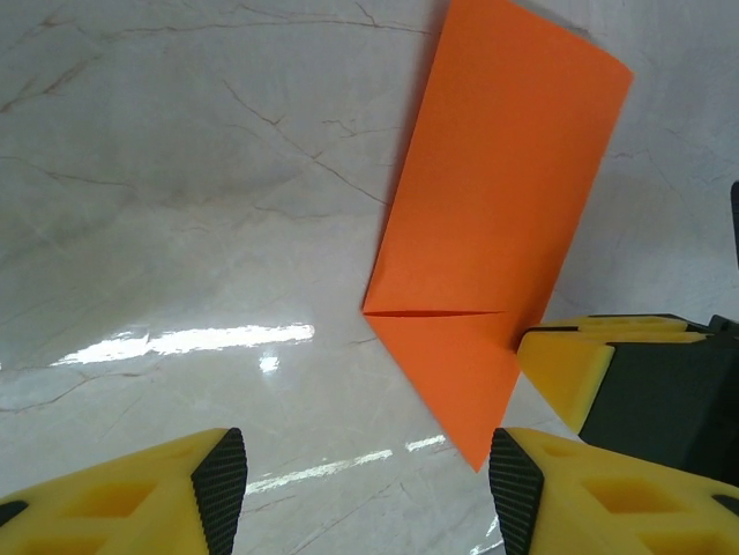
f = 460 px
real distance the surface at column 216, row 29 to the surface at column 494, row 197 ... 11.2 cm
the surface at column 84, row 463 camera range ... 12.1 cm
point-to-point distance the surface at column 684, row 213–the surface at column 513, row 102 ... 18.0 cm
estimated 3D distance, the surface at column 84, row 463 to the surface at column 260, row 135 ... 9.9 cm
